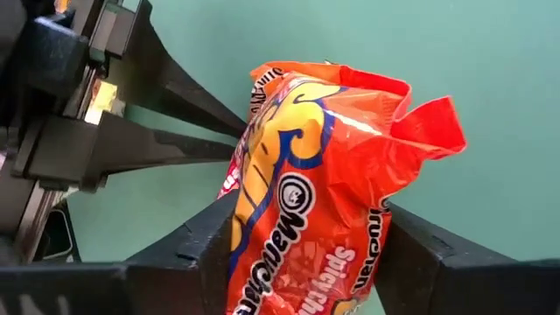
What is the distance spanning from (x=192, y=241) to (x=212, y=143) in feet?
0.289

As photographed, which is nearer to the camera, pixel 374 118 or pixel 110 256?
pixel 374 118

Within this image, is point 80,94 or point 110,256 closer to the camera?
point 80,94

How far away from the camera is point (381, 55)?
0.419 ft

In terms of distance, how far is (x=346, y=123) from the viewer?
0.220ft

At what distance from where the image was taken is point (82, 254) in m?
0.249

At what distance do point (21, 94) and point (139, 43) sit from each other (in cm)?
4.8

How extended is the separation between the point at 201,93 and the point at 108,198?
0.529ft

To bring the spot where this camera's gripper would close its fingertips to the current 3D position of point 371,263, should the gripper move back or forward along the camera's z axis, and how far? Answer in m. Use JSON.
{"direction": "back", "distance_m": 0.034}

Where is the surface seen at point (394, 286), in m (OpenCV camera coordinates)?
(0.033, 0.037, 0.082)

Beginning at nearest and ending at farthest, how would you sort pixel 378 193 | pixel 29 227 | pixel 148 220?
pixel 378 193
pixel 29 227
pixel 148 220

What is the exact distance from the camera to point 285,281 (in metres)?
0.078

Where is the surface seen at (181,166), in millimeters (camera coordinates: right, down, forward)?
(-68, 7, 201)

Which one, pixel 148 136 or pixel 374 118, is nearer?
pixel 374 118

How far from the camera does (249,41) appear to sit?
167mm

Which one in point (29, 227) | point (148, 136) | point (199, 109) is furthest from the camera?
point (199, 109)

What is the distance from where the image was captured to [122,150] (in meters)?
0.118

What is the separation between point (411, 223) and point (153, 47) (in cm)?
12.8

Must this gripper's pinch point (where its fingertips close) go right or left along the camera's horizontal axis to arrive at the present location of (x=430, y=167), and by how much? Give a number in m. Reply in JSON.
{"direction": "right", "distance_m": 0.053}

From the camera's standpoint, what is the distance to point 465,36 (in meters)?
0.110

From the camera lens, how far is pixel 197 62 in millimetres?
191

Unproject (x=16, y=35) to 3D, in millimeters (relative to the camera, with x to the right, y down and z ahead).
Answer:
(-84, -39, 92)

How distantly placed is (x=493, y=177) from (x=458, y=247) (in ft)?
0.196

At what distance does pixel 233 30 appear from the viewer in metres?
0.174

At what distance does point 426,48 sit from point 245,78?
0.314 feet

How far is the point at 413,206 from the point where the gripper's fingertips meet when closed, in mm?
49

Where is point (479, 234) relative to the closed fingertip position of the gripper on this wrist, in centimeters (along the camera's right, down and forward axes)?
(6.7, 1.2, 0.0)
